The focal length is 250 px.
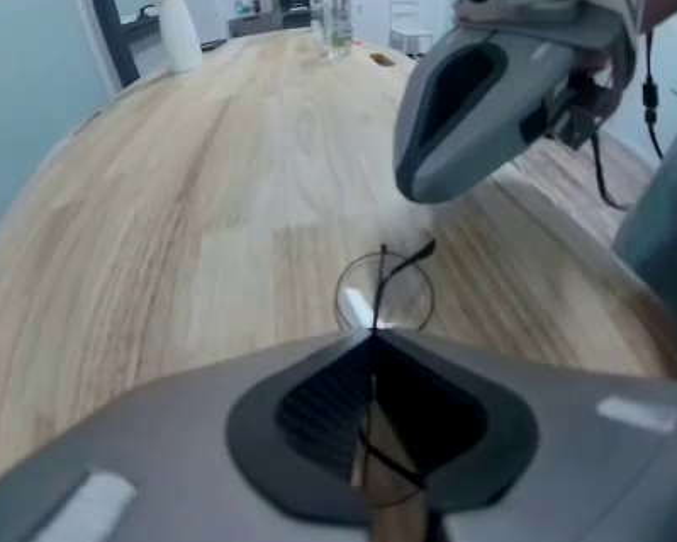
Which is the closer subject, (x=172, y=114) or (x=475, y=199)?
(x=475, y=199)

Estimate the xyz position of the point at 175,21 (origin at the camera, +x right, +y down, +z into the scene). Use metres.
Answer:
(-0.441, -0.580, 0.397)

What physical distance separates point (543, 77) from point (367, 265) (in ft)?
0.445

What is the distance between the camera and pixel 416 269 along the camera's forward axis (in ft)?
0.500

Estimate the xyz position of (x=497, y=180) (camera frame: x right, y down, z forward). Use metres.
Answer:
(0.138, -0.073, 0.185)

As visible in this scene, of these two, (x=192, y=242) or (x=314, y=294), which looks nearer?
(x=314, y=294)

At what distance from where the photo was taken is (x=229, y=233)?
0.181 metres

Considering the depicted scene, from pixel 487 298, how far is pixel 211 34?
236.5 centimetres

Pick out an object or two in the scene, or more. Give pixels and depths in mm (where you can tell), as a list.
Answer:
- wooden worktop (163, 238): 185 mm
- glasses (386, 293)

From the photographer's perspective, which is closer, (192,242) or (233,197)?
(192,242)

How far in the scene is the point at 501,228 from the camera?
0.526 feet

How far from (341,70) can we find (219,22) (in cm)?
191.4

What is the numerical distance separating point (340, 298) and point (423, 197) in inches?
2.84

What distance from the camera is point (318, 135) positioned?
24.6cm

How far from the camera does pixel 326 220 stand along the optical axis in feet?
0.592

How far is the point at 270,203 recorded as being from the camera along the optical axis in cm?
19.5

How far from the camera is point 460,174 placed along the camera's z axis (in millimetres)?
105

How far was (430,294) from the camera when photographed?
0.470ft
